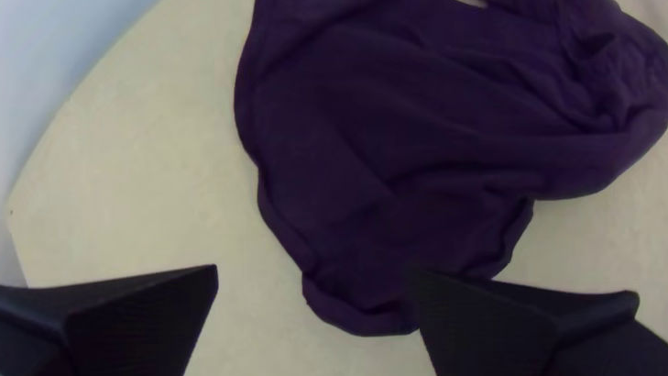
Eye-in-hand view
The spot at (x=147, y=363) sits 6 cm from the camera.
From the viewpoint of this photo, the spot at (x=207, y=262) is 24 cm away.
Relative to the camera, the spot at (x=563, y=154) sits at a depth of 16 cm.
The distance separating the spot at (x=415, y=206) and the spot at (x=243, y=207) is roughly 13 cm.
